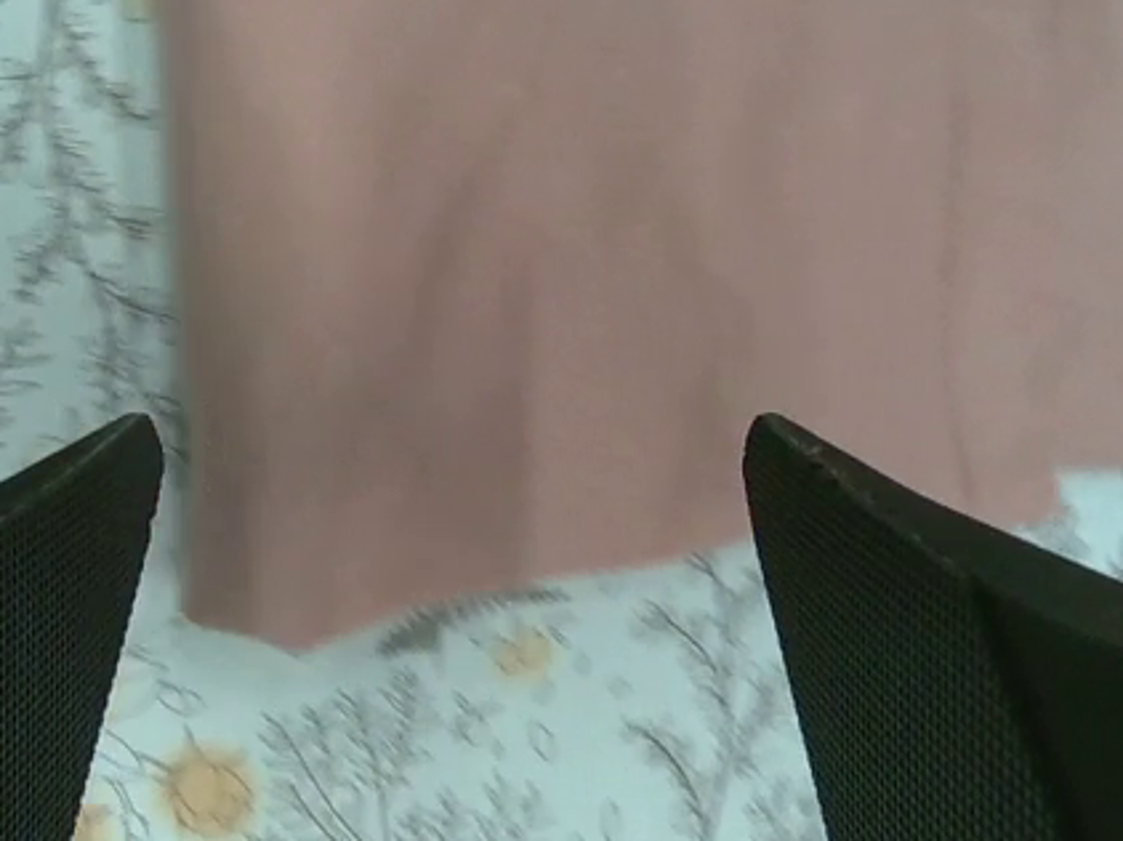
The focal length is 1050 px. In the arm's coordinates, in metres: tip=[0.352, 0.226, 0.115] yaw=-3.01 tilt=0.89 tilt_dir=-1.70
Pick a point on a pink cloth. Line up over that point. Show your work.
Pink cloth: at (690, 41)
Where the gripper would land: (329, 380)
Gap right in the picture: about 0.092 m
Gap up in the picture: about 0.084 m
Picture right, in the arm's axes = (cos(yaw), sin(yaw)) = (cos(-3.01), sin(-3.01)) = (-0.991, -0.131)
Picture up, in the arm's axes = (-sin(yaw), cos(yaw)) = (0.131, -0.991)
Move = gap right * picture right + gap up * picture up = 0.092 * (-0.991, -0.131) + 0.084 * (0.131, -0.991) = (-0.080, -0.095) m
New position = tip + move = (0.352, 0.226) + (-0.080, -0.095) = (0.272, 0.131) m
Distance to move = sqrt((-0.080)^2 + (-0.095)^2) = 0.124 m
Lined up before the move (within 0.02 m)? 0.124 >= 0.02, so no
